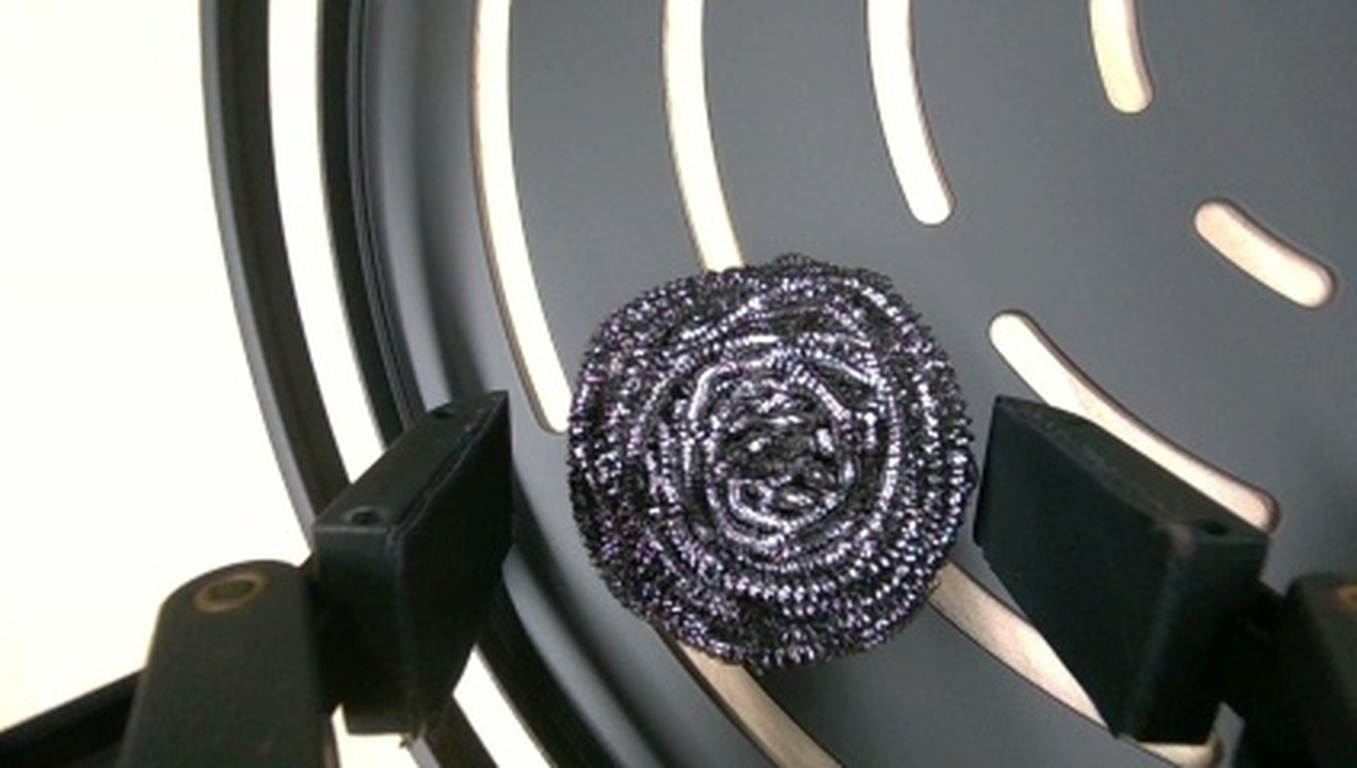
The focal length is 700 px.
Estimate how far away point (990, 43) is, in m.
0.133
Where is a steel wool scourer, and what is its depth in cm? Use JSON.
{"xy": [769, 462], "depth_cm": 9.2}
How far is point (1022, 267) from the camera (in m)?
0.129
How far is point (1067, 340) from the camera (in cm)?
12.6
